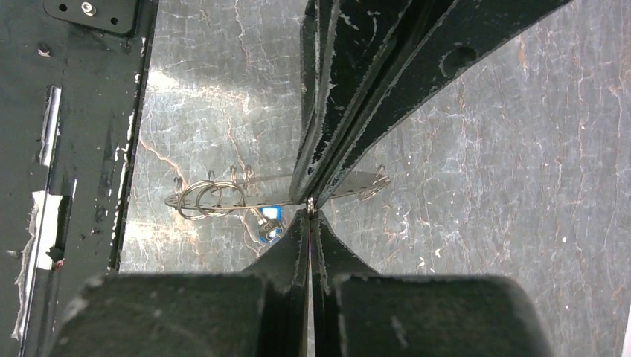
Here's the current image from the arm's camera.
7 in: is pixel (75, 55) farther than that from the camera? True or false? True
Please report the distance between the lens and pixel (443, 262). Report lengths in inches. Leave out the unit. 16
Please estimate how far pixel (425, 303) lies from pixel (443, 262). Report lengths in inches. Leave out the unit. 16
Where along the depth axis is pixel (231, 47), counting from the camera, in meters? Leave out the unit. 0.32
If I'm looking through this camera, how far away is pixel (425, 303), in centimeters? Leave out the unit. 3
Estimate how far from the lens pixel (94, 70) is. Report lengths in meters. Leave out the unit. 0.29
